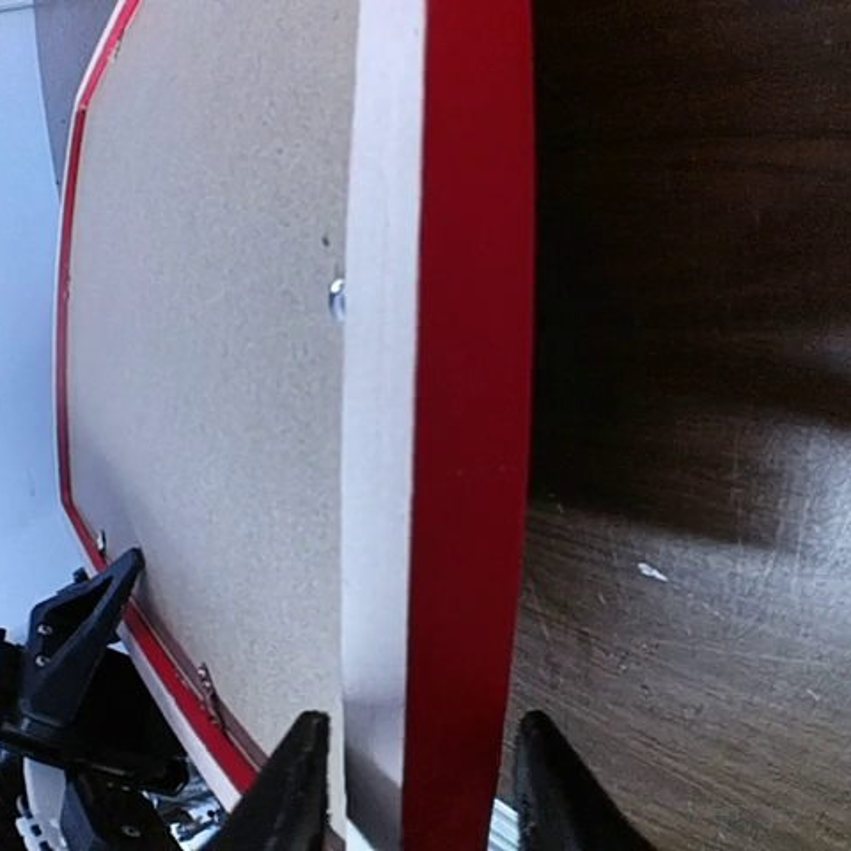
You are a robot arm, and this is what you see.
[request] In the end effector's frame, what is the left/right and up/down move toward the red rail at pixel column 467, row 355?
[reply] right 0.005 meters, up 0.065 meters
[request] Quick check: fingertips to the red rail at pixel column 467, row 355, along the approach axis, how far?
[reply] 0.009 meters
